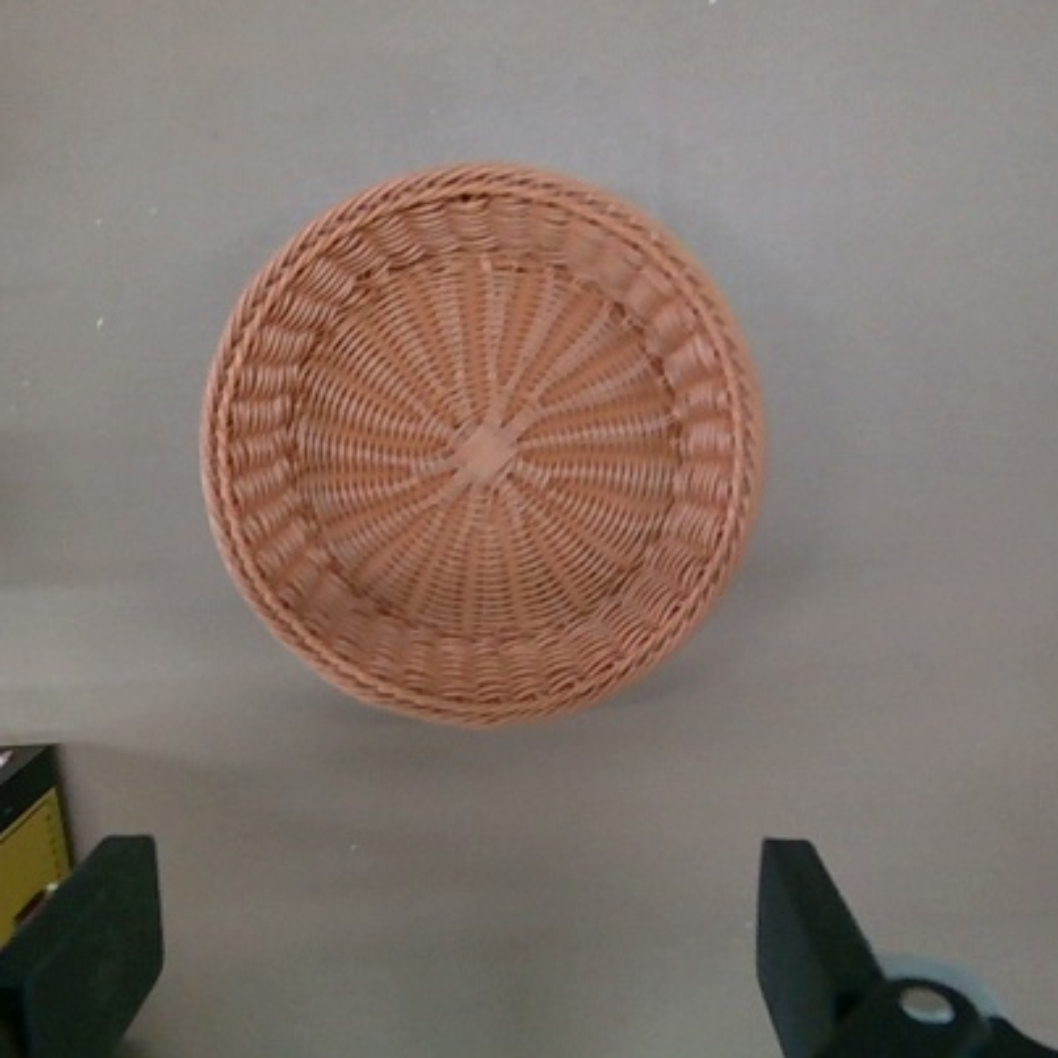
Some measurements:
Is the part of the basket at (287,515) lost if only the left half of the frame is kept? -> no
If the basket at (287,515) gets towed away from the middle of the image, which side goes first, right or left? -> left
